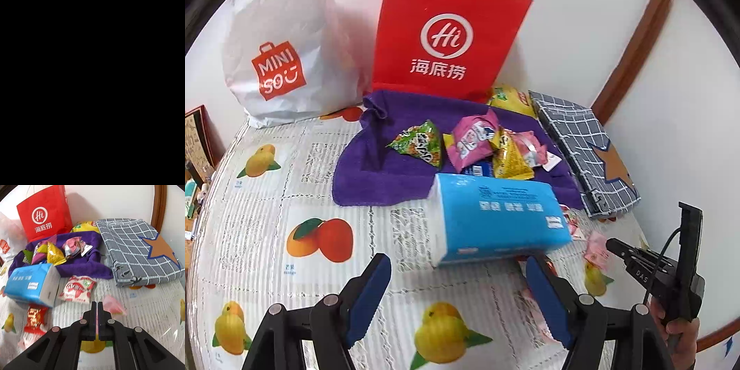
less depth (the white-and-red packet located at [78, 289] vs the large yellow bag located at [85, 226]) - The white-and-red packet
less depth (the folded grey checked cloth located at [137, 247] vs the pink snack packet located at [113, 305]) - The pink snack packet
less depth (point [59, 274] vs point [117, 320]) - Point [117, 320]
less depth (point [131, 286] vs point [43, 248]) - Point [131, 286]
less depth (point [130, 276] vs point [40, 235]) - Point [130, 276]
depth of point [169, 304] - 144 millimeters
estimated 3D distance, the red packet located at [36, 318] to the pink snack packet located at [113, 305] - 157 millimeters
